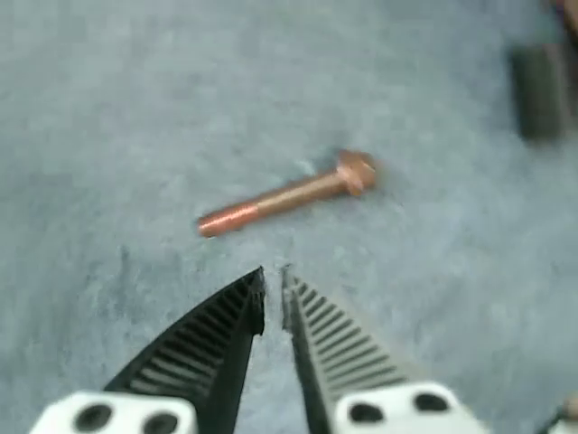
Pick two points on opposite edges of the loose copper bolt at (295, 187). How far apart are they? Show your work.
Physical span ≈ 7.4 cm
Edges: (205, 214), (375, 165)
Span in pixels = √((375 − 205)² + (214 − 165)²) = 177 px
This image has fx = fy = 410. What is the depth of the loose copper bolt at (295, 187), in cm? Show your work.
Distance from the camera = focal length × physical span / span in pixels = 410 × 7.4 / 177 = 17.1 cm
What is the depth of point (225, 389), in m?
0.091
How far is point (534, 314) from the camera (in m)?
0.173
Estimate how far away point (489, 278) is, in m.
0.170
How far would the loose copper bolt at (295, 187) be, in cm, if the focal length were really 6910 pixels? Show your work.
Distance from the camera = focal length × physical span / span in pixels = 6910 × 7.4 / 177 = 288.9 cm
